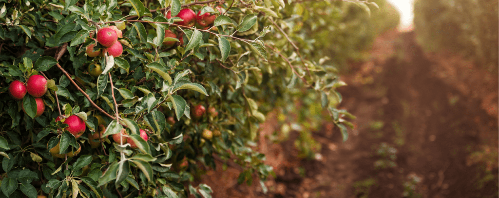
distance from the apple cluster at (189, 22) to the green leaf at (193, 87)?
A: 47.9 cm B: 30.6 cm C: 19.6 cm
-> B
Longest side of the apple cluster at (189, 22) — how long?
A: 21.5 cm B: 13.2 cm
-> A
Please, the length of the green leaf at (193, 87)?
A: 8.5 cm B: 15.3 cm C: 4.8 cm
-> A
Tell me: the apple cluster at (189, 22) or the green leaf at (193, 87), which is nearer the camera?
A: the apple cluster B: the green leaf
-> B
